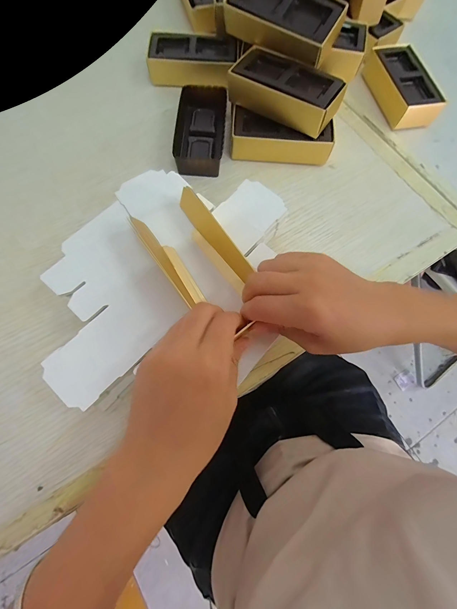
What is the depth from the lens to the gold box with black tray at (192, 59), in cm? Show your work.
Opposite edges: (147, 54), (237, 59)
Physical size across the line of sight ≈ 11.9 cm
Apparent size = √((237 − 147)² + (59 − 54)²) = 90 px
Focal length ≈ 270 px
Depth = focal length × physical size ÷ apparent size = 270 × 11.9 ÷ 90 = 35.7 cm
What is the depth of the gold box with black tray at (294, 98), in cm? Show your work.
Opposite edges: (232, 66), (335, 113)
Physical size across the line of sight ≈ 12.4 cm
Apparent size = √((335 − 232)² + (113 − 66)²) = 113 px
Depth = focal length × physical size ÷ apparent size = 270 × 12.4 ÷ 113 = 29.6 cm
